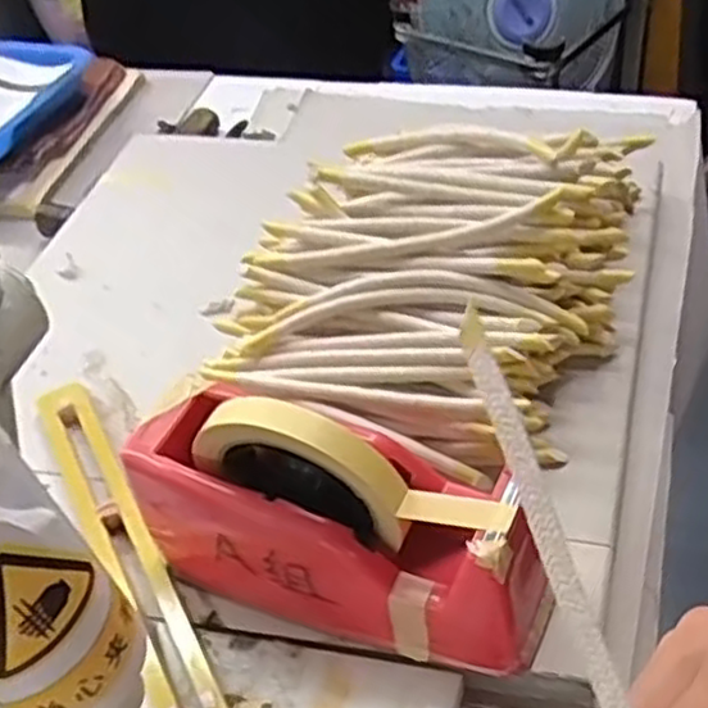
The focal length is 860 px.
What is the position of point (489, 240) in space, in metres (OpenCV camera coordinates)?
(0.081, -0.063, 0.514)

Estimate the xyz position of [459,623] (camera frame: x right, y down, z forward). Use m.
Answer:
(0.049, 0.126, 0.382)

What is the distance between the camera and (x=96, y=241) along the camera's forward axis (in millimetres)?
693

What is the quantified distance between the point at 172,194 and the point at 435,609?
0.471 m

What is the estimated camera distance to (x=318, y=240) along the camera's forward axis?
55.7cm

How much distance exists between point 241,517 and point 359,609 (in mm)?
71

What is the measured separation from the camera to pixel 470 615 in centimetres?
37.8

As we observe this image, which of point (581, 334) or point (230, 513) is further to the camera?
point (581, 334)

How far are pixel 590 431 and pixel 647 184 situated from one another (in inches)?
9.91

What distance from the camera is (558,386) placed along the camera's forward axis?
1.711ft

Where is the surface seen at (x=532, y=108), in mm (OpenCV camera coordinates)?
(165, -213, 807)

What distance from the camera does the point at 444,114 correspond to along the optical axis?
0.802m

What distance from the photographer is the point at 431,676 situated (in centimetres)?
40.1

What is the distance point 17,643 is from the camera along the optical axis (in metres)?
0.235

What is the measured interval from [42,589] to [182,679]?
8.29 inches

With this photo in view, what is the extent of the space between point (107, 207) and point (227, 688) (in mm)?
432

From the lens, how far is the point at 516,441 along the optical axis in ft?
0.841

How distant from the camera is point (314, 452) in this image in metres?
0.365

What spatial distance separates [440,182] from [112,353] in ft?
0.795
